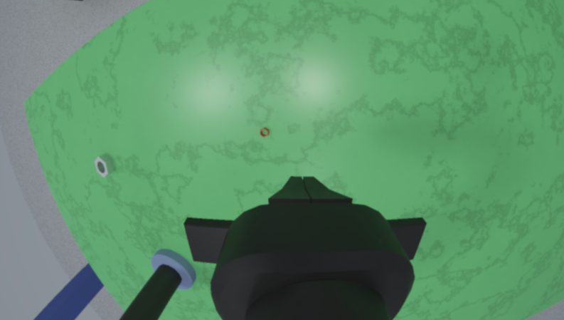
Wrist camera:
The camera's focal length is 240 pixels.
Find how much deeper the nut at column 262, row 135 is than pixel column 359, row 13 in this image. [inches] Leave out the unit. 2.5
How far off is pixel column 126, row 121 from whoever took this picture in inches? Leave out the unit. 11.8
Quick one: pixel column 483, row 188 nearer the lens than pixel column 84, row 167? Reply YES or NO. YES
